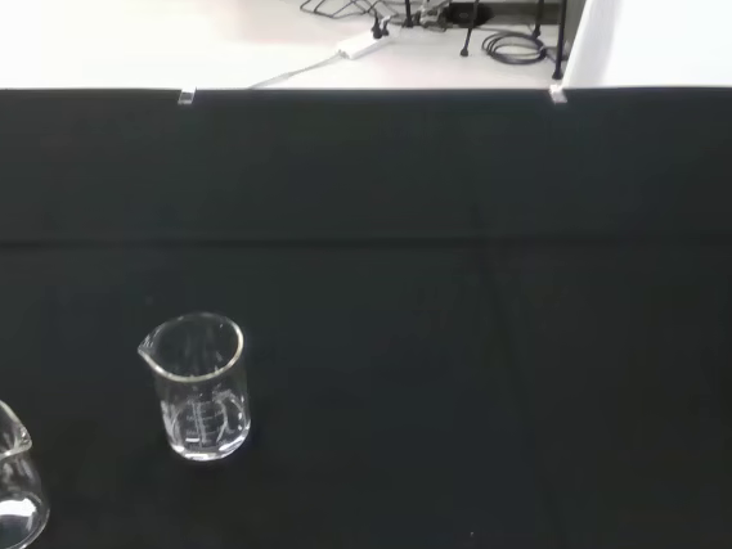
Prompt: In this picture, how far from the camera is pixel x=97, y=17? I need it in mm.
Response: 2977 mm.

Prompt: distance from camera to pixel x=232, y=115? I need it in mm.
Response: 1003 mm.

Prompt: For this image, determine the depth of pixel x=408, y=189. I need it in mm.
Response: 885 mm.

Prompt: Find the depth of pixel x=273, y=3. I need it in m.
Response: 3.130 m.

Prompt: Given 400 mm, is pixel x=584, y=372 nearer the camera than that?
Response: No.

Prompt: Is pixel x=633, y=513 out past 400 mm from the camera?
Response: Yes.

